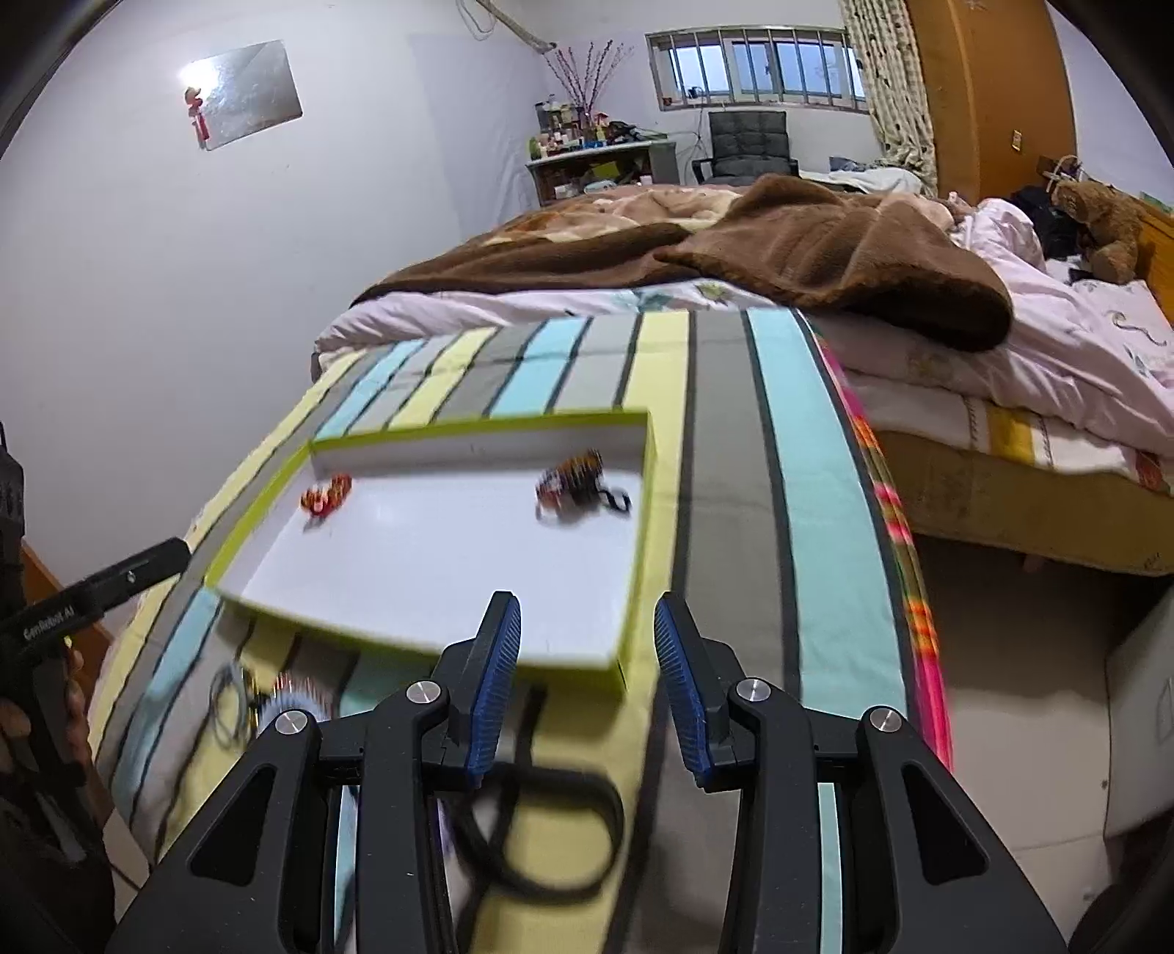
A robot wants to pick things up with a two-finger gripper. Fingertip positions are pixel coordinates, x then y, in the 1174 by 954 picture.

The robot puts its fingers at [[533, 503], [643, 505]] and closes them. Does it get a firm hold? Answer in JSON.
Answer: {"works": false, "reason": "slips"}

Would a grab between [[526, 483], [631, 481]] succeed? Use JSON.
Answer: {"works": true}

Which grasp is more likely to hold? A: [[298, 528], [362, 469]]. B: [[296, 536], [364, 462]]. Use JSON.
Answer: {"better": "A", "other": "blocked"}

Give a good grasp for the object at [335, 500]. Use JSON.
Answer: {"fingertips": [[299, 525], [362, 472]]}

